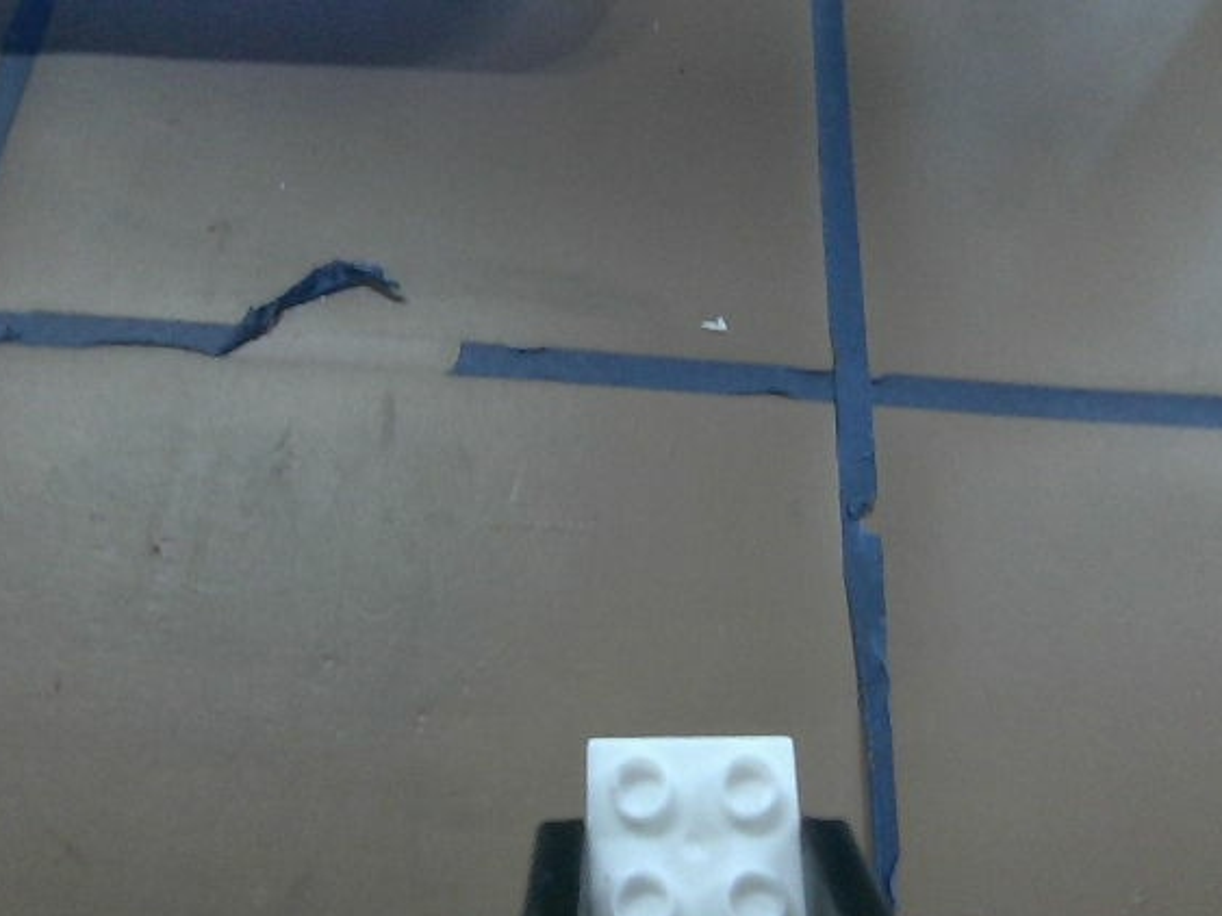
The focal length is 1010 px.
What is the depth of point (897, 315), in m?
0.276
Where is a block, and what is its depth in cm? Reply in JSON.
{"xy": [693, 856], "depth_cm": 14.7}
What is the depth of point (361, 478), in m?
0.247
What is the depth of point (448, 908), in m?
0.211
